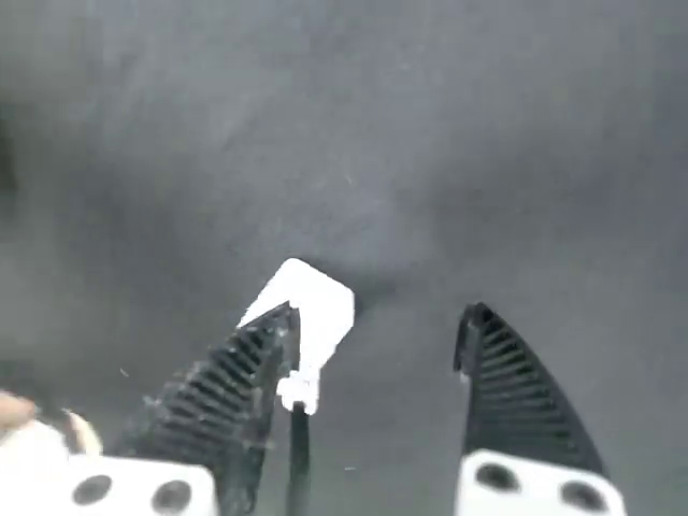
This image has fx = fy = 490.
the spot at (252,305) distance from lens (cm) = 20
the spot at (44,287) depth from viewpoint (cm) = 20
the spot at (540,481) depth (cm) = 7
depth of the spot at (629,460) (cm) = 23
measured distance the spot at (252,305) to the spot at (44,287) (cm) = 8
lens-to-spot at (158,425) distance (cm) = 9
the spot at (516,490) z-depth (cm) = 7
